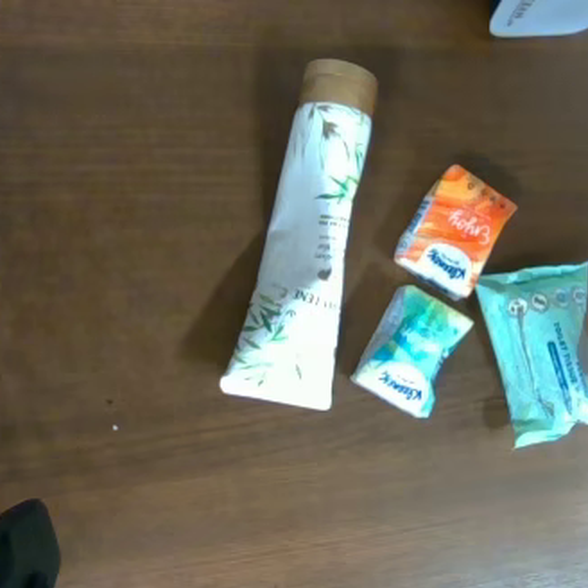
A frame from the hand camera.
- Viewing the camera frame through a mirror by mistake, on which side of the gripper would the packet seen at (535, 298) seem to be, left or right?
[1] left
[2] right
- 1
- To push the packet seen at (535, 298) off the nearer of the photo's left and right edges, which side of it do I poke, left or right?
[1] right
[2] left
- 2
